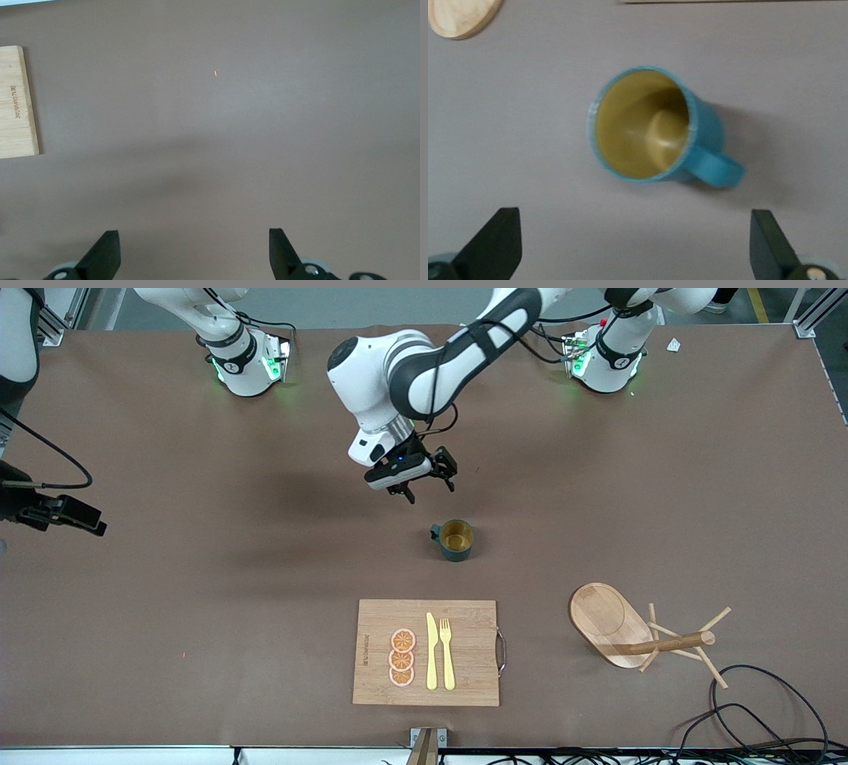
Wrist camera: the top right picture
From the lens, the dark teal cup near [647, 125] is about 366 mm away.
